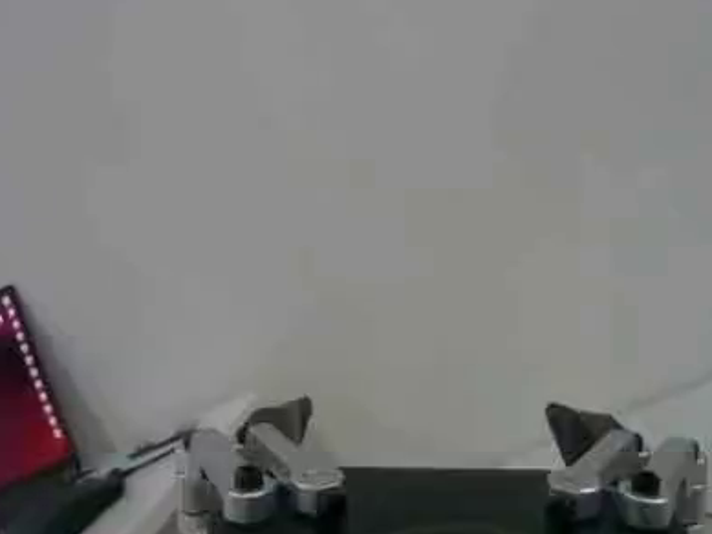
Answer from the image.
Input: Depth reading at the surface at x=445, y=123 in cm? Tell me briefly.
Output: Somewhere near 63.7 centimeters.
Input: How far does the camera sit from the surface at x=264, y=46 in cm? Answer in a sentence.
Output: I'd say 66.4 centimeters.
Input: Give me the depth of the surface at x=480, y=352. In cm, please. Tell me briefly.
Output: Looks like 68.4 centimeters.
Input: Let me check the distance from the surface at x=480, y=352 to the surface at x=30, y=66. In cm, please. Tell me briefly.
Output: Best guess: 62.3 centimeters.
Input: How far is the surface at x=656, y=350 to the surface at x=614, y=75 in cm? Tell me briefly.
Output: roughly 29.7 centimeters
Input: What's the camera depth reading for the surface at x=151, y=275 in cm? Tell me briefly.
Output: Estimated at 75.2 centimeters.
